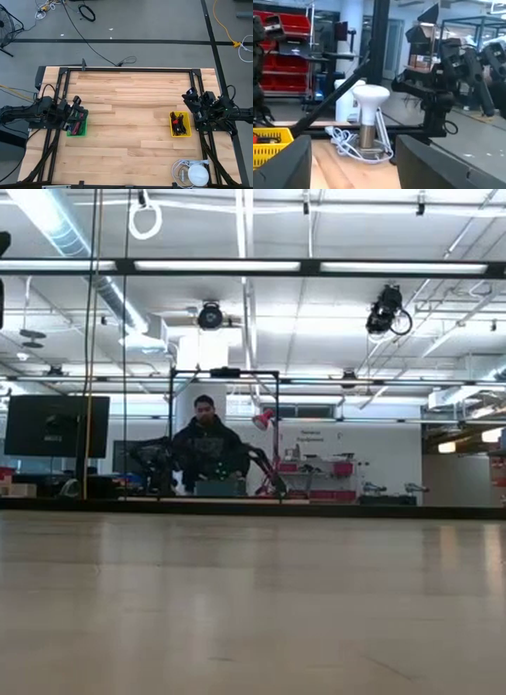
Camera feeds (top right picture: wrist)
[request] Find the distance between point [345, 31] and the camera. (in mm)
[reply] 4413 millimeters.
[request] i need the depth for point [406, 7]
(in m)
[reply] Roughly 5.410 meters from the viewpoint.
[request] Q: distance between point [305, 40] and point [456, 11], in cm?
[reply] Close to 300.3 centimeters.
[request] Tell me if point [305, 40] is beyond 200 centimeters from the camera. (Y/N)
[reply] Y.
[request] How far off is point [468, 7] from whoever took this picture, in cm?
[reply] 559.6 centimeters, roughly.
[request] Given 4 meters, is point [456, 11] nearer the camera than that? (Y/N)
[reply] N.
